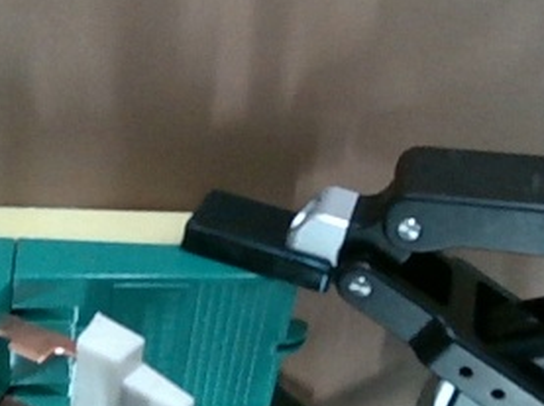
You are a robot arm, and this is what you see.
Q: Quick sanity check: the spot at pixel [270, 8] more than 8 cm out from the camera? Write 1 for yes and 0 for no.
A: 1
Q: Report the depth value at the spot at pixel [55, 193]. (Unit: cm) Roughly is fine.
A: 19
Q: How far into the scene is the spot at pixel [248, 146], counting from the camera (cm)? Roughly is fine.
A: 20
Q: camera to the spot at pixel [165, 373] distance pls
(Unit: cm) Roughly is fine.
A: 19
Q: i need the depth for the spot at pixel [50, 383]
(Unit: cm) Roughly is fine.
A: 17
